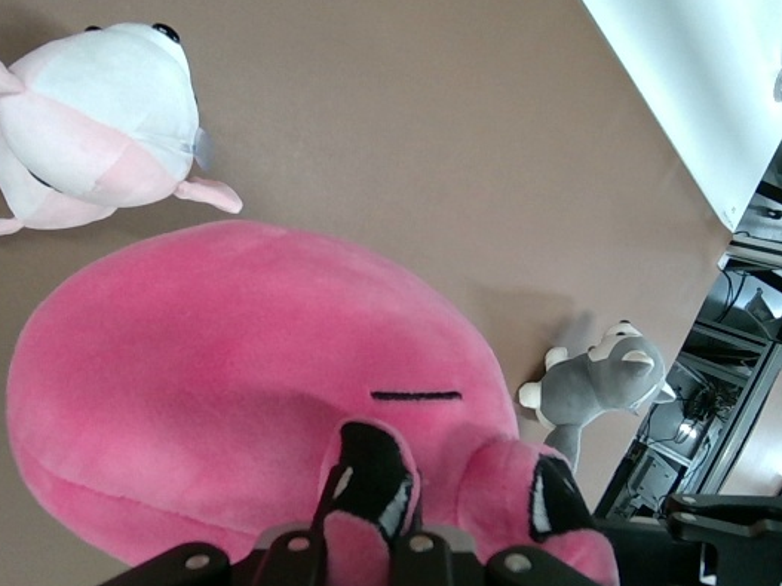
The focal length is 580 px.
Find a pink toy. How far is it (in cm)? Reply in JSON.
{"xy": [189, 377], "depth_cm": 16.8}
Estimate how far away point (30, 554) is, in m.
0.502
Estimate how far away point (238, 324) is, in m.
0.176
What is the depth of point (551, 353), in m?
0.882
